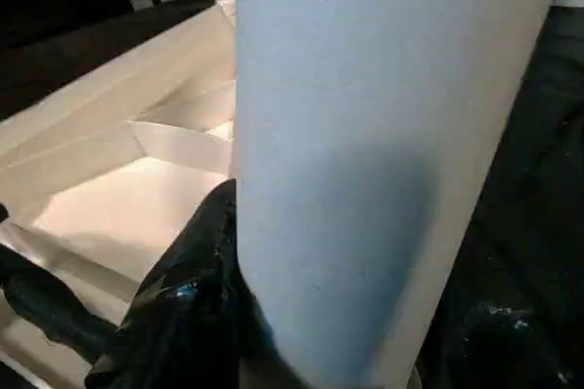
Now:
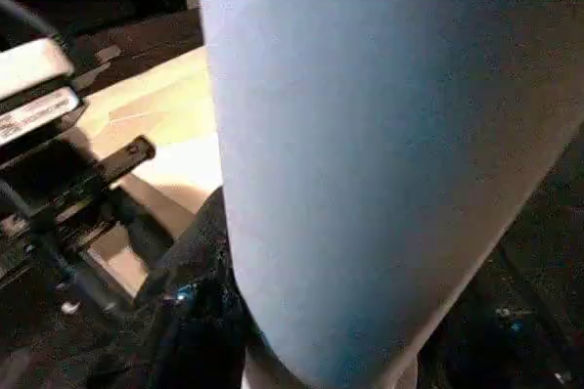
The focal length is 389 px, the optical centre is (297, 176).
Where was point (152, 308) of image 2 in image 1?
on the gripper
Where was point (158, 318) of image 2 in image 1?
on the gripper
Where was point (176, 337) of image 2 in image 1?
on the gripper
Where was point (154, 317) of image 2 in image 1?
on the gripper
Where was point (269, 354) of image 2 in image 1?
on the gripper
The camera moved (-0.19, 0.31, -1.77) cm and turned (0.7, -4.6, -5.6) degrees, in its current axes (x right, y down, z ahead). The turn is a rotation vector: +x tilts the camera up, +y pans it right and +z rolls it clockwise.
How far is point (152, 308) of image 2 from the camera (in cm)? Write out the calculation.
In image 1: it moves with the camera, so can't triangulate
Depth ~ 6.5 cm
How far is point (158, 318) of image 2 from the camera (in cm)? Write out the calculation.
In image 1: it moves with the camera, so can't triangulate
Depth ~ 6.4 cm
